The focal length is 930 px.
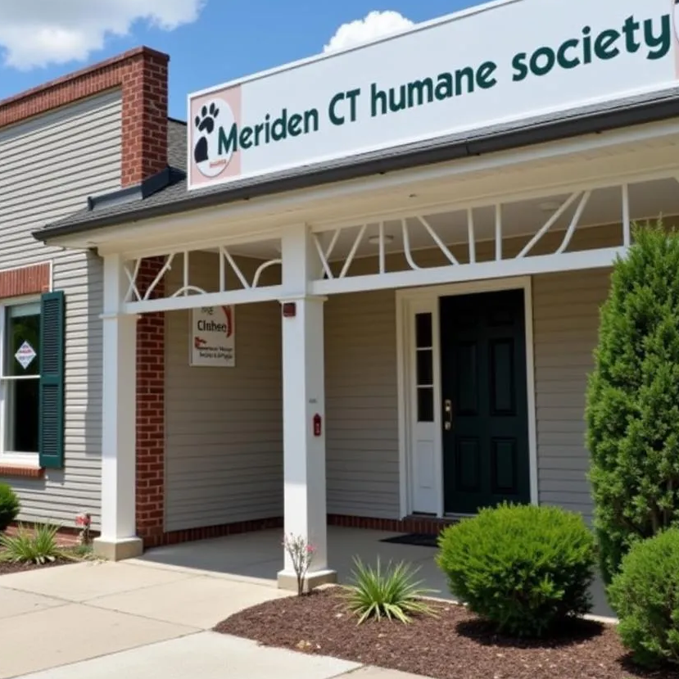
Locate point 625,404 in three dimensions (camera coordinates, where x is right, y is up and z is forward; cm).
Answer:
(167, -38, 542)

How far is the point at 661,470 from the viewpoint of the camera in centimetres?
523

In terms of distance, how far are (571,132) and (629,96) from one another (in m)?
0.65

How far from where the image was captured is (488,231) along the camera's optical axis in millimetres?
8590

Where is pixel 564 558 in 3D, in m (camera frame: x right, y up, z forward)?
(1.35, -1.31, 5.54)

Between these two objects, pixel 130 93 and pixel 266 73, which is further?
pixel 130 93

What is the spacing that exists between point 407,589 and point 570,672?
1.59 m

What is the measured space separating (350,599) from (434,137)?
342 centimetres

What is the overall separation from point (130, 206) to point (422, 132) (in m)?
3.30

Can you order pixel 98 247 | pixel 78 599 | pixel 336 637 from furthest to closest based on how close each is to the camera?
pixel 98 247, pixel 78 599, pixel 336 637

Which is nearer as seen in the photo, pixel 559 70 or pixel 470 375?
pixel 559 70

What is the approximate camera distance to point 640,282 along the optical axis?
550cm

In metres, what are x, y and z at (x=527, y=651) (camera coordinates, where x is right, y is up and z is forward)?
(1.12, -1.86, 5.50)

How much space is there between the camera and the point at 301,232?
757 cm

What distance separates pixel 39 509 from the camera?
34.4 feet

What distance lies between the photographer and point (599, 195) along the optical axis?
6.99 metres

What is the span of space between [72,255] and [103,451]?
2.37m

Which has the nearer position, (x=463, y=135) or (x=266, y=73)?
(x=463, y=135)

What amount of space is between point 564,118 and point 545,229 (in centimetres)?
74

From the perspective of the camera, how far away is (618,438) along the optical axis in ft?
17.9

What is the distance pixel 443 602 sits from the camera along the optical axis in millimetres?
6763

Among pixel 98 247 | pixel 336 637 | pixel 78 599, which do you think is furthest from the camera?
pixel 98 247

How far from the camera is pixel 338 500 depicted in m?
10.7
